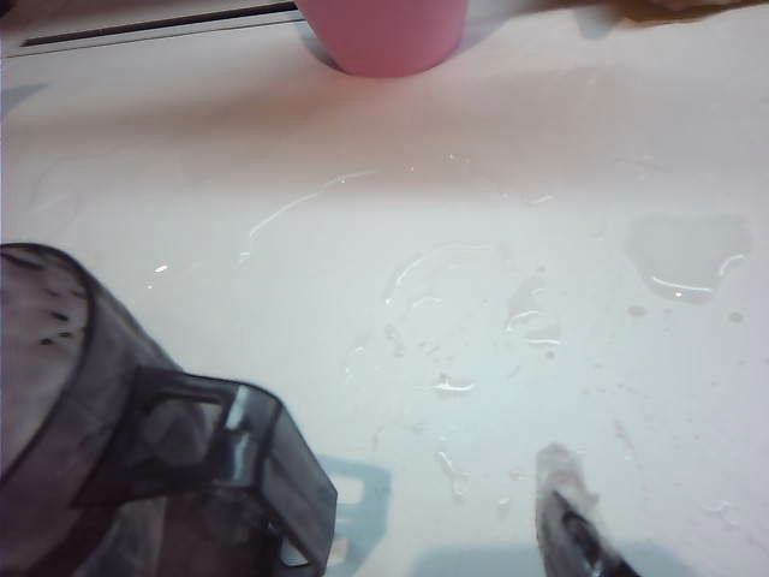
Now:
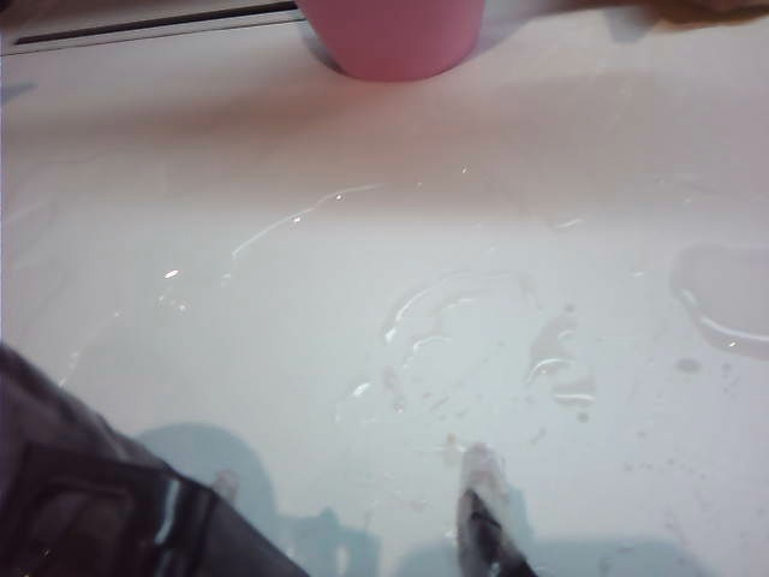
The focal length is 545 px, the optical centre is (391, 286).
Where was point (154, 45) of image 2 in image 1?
[159, 45]
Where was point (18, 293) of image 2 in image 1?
hidden
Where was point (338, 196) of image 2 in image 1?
[341, 181]
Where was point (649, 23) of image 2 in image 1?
[613, 21]
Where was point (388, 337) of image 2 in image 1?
[388, 300]
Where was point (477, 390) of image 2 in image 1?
[464, 338]
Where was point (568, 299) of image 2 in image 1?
[540, 263]
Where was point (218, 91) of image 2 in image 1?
[224, 89]
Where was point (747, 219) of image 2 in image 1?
[691, 192]
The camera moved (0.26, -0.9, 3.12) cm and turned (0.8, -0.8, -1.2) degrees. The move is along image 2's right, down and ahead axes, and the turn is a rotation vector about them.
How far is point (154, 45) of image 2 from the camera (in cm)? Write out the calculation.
Match in image 1: (159, 45)
Lens distortion: small
Without the rotation = (159, 45) rotated by (-0.8, 0.8, 1.2) degrees = (174, 51)
Parallax in x = 174 - 154 = 20 px
Pixels from centre = 174 - 391 = -217 px
Depth = (focal length * move right - pixels from centre * move ahead) / parallax = (545 * 0.26 - (-217) * 3.12) / 20 = (141.7 - (-677.04)) / 20 = 818.74 / 20 = 40.9 cm
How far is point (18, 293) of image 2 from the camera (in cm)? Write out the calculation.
Match in image 1: hidden, so can't triangulate
Depth by eye ~ 24.8 cm
